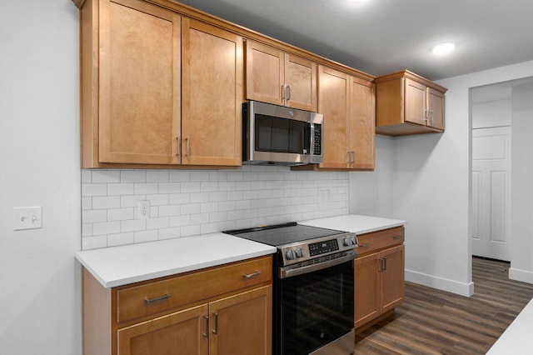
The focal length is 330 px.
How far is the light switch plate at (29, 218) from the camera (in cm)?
177.3
